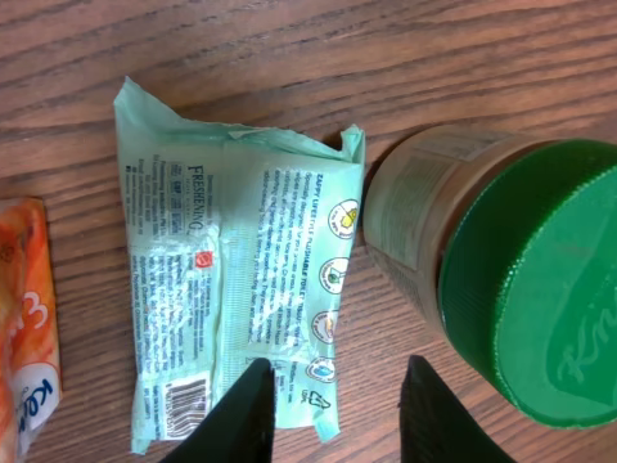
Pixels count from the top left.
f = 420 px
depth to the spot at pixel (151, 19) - 126 millimeters.
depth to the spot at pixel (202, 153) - 118 millimeters.
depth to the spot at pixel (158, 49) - 129 millimeters.
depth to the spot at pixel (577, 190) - 76 millimeters.
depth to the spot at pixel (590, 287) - 84 millimeters.
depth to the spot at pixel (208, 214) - 123 millimeters.
